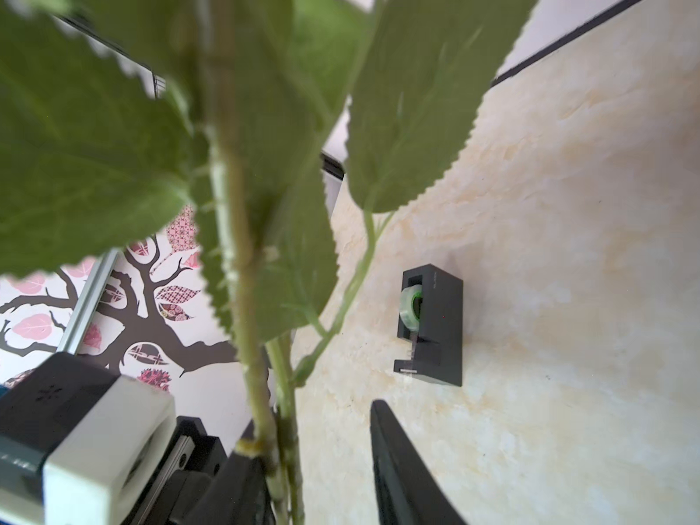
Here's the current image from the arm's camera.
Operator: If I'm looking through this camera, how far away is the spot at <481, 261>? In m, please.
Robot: Roughly 0.367 m.
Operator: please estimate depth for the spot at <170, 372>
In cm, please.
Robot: Roughly 63.6 cm.
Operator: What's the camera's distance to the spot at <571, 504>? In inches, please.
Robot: Roughly 9.2 in.
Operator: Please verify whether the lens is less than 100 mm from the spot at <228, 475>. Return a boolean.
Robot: True
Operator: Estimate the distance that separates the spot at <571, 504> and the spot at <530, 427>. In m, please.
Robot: Roughly 0.049 m.
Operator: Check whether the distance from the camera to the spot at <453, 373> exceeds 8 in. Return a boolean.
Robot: True
